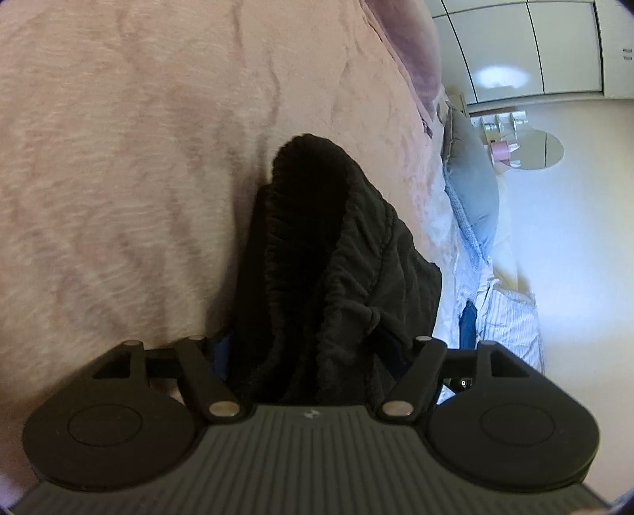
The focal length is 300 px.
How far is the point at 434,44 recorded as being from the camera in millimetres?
498

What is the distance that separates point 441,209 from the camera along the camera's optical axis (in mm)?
668

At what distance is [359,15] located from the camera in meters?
0.349

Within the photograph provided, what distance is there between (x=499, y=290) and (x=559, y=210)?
83.1 centimetres

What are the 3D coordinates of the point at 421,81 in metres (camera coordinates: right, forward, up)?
(0.248, 0.555, 0.383)

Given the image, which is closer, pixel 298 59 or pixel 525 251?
pixel 298 59

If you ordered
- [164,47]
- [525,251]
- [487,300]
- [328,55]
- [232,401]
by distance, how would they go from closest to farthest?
[232,401] → [164,47] → [328,55] → [487,300] → [525,251]

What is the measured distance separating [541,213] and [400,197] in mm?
1511

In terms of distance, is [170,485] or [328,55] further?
[328,55]

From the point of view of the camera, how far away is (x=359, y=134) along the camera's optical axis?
0.292 metres

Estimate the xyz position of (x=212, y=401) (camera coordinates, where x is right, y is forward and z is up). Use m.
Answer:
(-0.024, 0.062, -0.036)

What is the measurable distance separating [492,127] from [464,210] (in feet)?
4.701

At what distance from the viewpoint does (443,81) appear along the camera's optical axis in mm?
1751

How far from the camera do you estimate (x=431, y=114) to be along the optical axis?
2.015ft

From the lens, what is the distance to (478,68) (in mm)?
1548

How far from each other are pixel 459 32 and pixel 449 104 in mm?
1155

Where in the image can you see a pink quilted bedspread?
(119, 178)

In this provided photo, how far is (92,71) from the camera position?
0.198 ft
